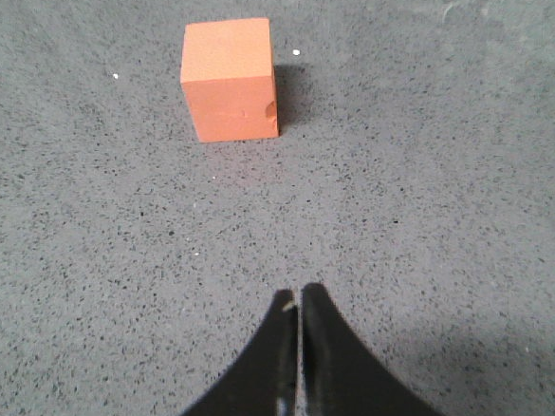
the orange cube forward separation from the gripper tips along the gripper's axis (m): 0.210
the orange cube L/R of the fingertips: left
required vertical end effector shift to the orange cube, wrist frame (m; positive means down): -0.037
